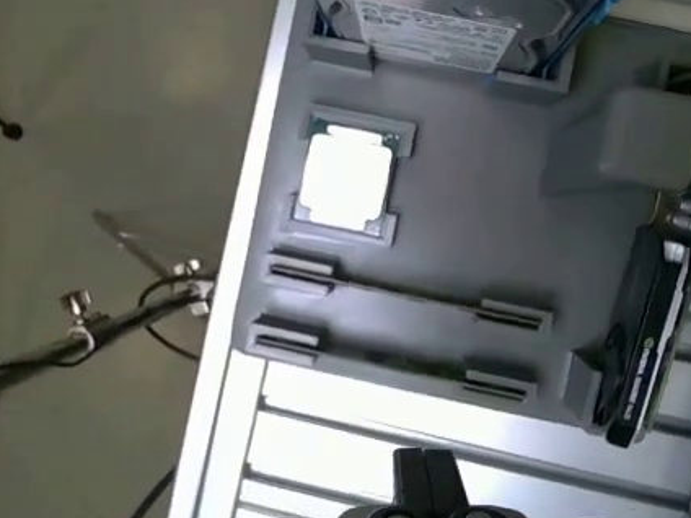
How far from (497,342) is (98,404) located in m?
1.145

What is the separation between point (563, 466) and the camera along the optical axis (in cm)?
34.6

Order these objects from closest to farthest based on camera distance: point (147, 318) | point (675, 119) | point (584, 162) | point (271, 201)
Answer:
point (675, 119) → point (584, 162) → point (271, 201) → point (147, 318)

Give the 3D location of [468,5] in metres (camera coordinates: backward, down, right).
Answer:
(-0.214, -0.087, 0.042)

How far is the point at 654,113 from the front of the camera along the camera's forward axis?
185mm

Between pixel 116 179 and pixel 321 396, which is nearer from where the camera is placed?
pixel 321 396

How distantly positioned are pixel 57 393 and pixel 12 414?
0.361ft

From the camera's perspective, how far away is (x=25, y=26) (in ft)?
4.143

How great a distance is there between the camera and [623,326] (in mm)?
279

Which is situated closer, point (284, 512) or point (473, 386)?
point (473, 386)

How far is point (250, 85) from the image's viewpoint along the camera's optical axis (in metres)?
1.215

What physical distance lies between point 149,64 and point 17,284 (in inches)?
19.97

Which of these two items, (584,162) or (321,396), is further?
(321,396)

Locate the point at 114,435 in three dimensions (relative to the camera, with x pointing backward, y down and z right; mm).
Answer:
(-1297, 348, -453)

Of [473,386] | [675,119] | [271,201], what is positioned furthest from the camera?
[271,201]

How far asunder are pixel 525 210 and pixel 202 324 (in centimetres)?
100.9

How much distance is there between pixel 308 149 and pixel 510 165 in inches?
4.08

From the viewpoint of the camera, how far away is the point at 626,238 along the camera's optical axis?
32.0 cm

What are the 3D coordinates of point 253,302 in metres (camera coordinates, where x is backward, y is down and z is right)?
(-0.345, 0.023, -0.048)

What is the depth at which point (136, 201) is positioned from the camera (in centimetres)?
125.5

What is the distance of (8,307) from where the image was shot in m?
1.299

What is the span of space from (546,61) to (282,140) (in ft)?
0.453

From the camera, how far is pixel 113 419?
1295 millimetres
